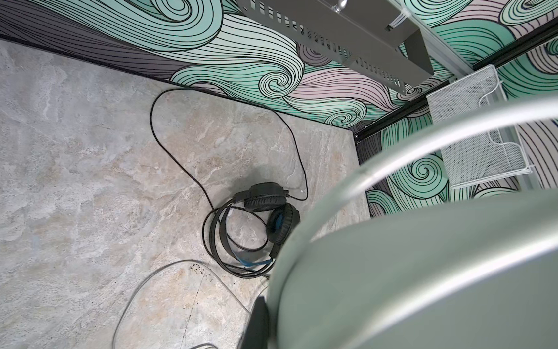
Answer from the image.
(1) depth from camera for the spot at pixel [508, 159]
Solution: 55.3 cm
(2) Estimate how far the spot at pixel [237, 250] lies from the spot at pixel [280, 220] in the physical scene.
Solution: 12.4 cm
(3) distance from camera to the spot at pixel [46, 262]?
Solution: 35.2 cm
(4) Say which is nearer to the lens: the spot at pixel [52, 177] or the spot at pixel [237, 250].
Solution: the spot at pixel [52, 177]
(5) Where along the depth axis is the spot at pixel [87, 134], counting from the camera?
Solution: 43.6 cm
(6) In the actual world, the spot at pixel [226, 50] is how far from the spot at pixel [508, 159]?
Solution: 71.9 cm
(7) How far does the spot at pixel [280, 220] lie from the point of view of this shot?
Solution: 54.2 cm
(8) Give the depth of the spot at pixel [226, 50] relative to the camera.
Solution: 53.7 cm
